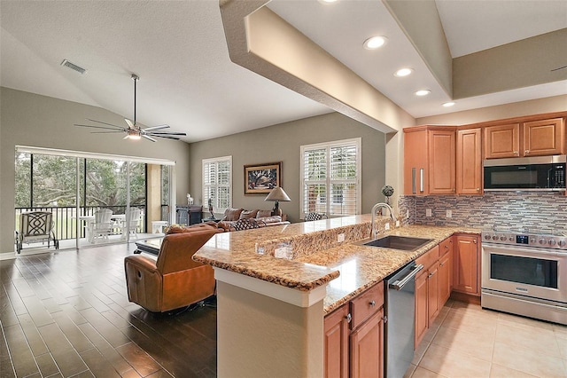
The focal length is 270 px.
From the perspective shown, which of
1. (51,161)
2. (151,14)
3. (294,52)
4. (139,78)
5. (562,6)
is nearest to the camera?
(294,52)

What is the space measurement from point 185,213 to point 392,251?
276 inches

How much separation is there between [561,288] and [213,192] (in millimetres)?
7539

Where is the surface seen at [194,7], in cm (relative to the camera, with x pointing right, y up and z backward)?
(-109, 222, -333)

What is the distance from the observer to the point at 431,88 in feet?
10.3

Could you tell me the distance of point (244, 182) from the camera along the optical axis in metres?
7.28

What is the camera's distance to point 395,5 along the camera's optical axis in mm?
1916

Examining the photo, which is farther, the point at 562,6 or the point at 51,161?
the point at 51,161

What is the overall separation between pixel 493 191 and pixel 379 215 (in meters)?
1.44

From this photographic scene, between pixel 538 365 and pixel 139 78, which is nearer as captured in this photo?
pixel 538 365

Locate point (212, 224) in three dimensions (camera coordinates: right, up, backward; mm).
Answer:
(-982, -482, -3742)

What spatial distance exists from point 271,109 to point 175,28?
2440 mm

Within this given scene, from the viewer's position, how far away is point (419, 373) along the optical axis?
2143mm

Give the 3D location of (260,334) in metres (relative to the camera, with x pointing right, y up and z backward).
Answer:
(-0.09, -0.58, -1.09)

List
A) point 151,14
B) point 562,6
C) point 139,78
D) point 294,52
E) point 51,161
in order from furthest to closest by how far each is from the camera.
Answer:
1. point 51,161
2. point 139,78
3. point 151,14
4. point 562,6
5. point 294,52

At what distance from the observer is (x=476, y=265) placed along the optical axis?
3373mm

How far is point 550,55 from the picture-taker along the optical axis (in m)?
2.95

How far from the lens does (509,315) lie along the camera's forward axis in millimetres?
3094

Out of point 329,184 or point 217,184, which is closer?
point 329,184

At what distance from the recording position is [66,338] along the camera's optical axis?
2.58 meters

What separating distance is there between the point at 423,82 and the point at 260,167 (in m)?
4.45

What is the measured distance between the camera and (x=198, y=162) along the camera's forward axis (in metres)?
8.82

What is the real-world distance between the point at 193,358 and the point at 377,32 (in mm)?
3021
